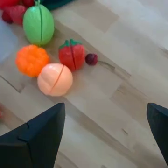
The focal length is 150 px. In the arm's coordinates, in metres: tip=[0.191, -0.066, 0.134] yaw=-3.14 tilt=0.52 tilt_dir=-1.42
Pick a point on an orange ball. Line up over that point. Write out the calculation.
Orange ball: pixel (32, 60)
Going straight down, the gripper lands at: (109, 108)
Gap right in the image ≈ -0.120 m
Gap up in the image ≈ 0.072 m
Image right, in the arm's axes = (cos(yaw), sin(yaw)) = (cos(-3.14), sin(-3.14)) = (-1.000, -0.002)
Image up, in the arm's axes = (-sin(yaw), cos(yaw)) = (0.002, -1.000)
Move = gap right · image right + gap up · image up = -0.120 · (-1.000, -0.002) + 0.072 · (0.002, -1.000) = (0.120, -0.072) m
Goal = tip + move = (0.191, -0.066) + (0.120, -0.072) = (0.311, -0.138) m
Length of the move = √(0.120² + (-0.072)²) = 0.140 m
Already lined up (within 0.02 m)? 0.140 ≥ 0.02, so no
